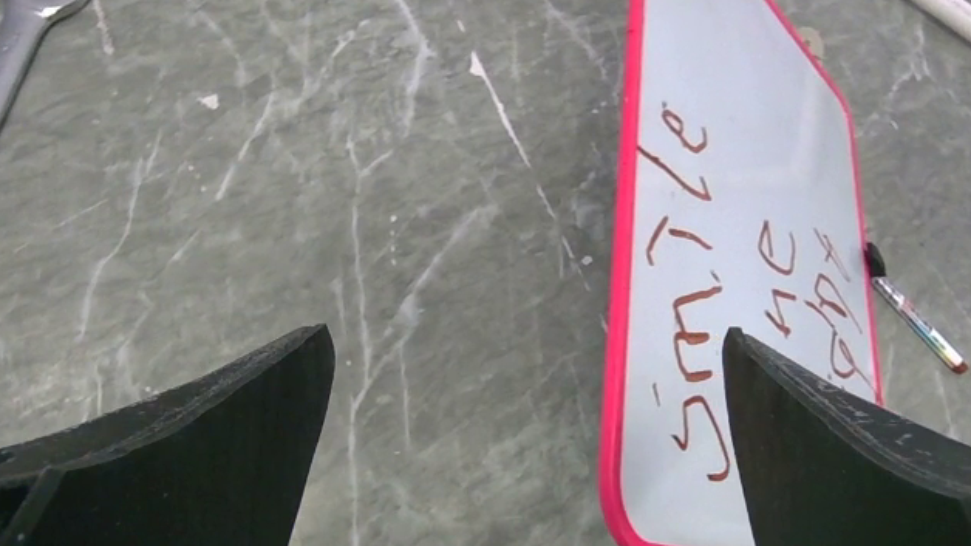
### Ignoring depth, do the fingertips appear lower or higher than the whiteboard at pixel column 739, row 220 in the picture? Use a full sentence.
The fingertips are lower in the picture.

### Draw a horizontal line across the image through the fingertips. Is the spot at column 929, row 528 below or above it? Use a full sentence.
In the image, the spot at column 929, row 528 is below the fingertips.

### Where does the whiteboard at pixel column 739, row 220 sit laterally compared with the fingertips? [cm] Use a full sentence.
The left/right gap between the gripper fingers and the whiteboard at pixel column 739, row 220 measures 9.7 cm to the right.

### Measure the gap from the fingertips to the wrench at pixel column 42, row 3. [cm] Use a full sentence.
From the fingertips, the distance to the wrench at pixel column 42, row 3 comes to 43.6 cm.

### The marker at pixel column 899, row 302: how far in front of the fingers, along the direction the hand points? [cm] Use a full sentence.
Projected onto the approach axis, the distance from the fingertips to the marker at pixel column 899, row 302 comes to 21.9 cm.

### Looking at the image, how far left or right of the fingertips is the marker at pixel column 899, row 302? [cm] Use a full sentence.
Measured sideways from the fingers, the position of the marker at pixel column 899, row 302 is 26.6 cm to the right.

